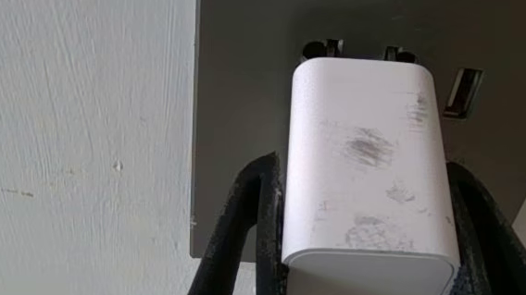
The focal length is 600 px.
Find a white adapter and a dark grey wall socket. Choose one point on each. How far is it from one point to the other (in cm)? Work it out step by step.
White adapter: pixel (363, 166), depth ~ 10.5 cm
Dark grey wall socket: pixel (256, 46), depth ~ 13.0 cm
Difference in the image plane ~ 3.5 cm
Depth difference = 13.0 - 10.5 = 2.5 cm
Straight-line distance = sqrt(difference in the image plane**2 + depth difference**2) = sqrt(3.5**2 + 2.5**2) = 4.3 cm
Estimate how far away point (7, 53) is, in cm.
14.0
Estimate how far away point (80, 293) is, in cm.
19.6
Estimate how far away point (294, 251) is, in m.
0.097
